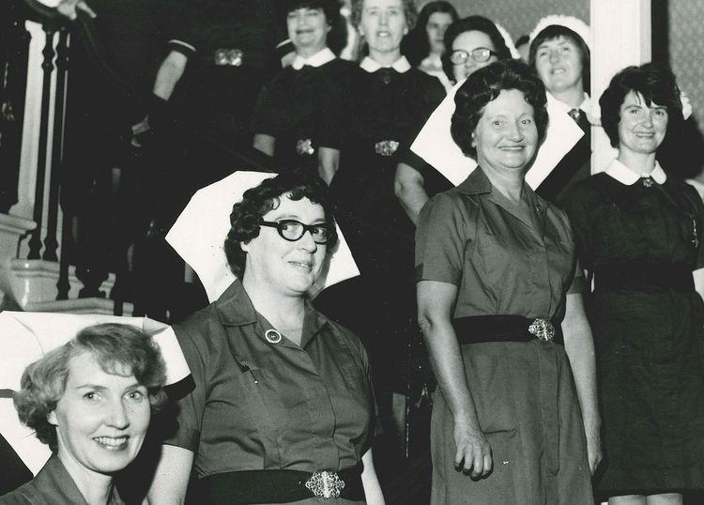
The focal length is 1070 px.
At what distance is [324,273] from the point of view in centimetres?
308

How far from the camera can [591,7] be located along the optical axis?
192 inches

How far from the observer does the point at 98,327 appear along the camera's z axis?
2477mm

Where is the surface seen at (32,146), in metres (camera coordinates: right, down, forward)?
(-1.47, -0.48, 4.89)

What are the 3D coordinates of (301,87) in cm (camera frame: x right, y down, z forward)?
(-22, -73, 475)

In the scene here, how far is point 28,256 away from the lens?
4363 millimetres

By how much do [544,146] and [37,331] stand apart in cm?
195

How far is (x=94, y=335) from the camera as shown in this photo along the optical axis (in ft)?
8.02

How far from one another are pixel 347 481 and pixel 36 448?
0.75 metres

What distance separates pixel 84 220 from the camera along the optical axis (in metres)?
4.59

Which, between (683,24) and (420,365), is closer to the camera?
(420,365)

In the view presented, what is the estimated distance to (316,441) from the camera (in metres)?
2.58

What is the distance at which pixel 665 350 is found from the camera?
137 inches

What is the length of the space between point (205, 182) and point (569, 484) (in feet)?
5.30

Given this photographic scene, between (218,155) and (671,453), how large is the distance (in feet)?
5.74

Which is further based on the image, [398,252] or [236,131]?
[236,131]

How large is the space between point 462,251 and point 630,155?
109 cm

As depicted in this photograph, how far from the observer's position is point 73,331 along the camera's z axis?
2477 millimetres

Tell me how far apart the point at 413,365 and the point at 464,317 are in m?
0.77

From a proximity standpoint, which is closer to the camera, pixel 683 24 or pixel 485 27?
pixel 485 27

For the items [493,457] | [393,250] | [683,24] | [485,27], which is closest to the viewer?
[493,457]

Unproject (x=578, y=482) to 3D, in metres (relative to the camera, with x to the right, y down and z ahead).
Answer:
(0.63, 0.63, 2.95)

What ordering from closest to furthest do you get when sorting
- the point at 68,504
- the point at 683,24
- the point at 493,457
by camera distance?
the point at 68,504
the point at 493,457
the point at 683,24
